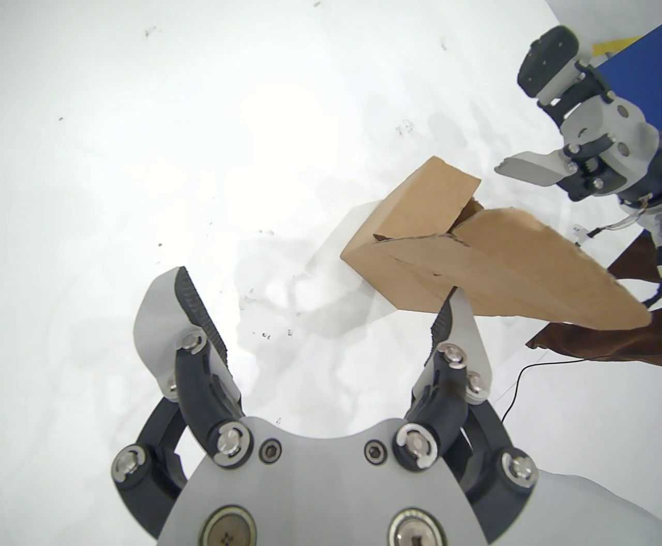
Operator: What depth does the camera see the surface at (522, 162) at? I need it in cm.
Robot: 17 cm
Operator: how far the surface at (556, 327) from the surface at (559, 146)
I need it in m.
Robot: 0.83 m
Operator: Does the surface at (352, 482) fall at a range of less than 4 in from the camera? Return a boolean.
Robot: true
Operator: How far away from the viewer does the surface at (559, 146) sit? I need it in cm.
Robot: 32 cm
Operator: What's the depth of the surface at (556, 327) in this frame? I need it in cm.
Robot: 85 cm
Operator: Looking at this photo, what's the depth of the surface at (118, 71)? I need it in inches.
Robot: 8 in
